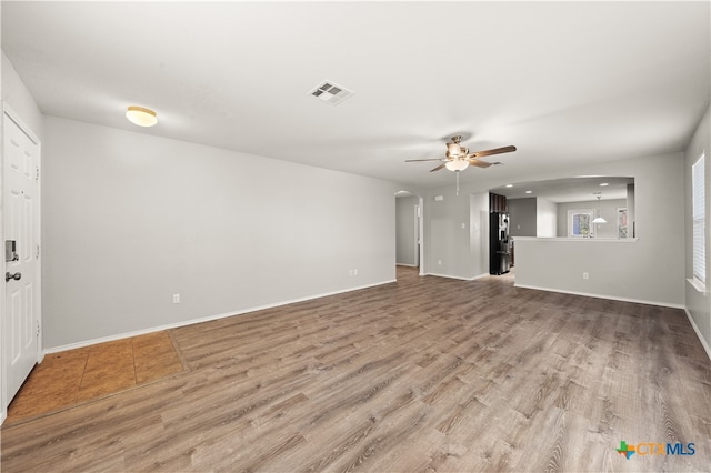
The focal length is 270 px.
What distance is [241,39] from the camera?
6.01ft

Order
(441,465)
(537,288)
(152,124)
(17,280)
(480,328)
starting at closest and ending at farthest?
(441,465), (17,280), (152,124), (480,328), (537,288)

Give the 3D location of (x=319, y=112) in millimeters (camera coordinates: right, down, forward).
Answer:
(-388, -1331, 2953)

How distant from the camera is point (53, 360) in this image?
2.84 meters

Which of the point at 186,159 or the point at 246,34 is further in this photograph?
the point at 186,159

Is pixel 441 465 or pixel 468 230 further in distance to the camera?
pixel 468 230

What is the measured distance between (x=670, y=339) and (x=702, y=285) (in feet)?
2.36

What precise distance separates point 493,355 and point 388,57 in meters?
2.94

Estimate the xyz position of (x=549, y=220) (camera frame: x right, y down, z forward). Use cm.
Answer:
(772, -64, 1094)

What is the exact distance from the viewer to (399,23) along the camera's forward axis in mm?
1699

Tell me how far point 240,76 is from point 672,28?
2.98 metres

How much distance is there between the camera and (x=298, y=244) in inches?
201

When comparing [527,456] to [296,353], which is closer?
[527,456]

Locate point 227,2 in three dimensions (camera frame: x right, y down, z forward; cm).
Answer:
(-72, -131, 154)

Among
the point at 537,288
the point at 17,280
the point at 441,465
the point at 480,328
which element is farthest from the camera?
the point at 537,288

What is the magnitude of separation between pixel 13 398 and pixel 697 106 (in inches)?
264

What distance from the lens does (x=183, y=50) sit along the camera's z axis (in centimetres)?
194

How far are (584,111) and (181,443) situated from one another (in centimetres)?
452

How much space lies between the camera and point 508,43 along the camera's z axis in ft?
6.12

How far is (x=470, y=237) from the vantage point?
7.20 metres

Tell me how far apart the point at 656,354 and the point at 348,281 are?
4555mm

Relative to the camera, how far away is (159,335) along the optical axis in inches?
136

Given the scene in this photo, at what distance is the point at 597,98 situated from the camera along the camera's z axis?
8.54 feet
